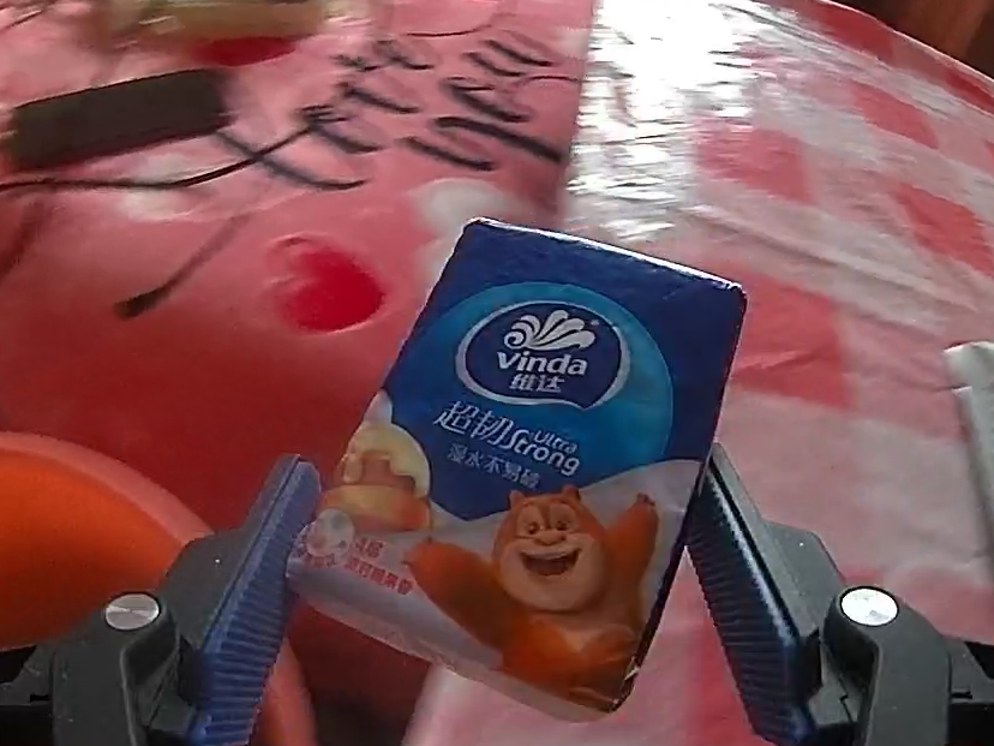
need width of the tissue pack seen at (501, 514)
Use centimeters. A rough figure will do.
5

